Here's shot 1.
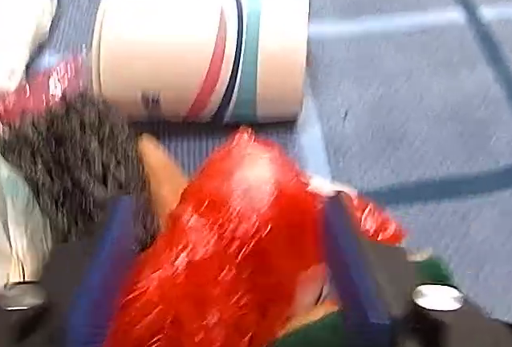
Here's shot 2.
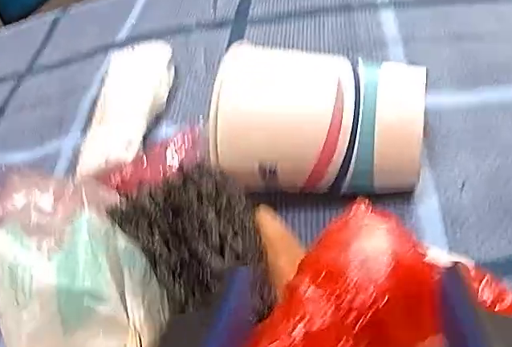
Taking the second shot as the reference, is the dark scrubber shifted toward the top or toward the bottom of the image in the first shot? Toward the top
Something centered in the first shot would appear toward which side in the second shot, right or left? Right
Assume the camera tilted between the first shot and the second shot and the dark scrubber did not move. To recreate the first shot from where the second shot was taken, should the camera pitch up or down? Down
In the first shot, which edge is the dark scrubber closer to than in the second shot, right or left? Left
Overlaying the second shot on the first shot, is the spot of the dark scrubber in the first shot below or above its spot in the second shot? Above
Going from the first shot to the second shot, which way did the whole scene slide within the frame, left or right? Right
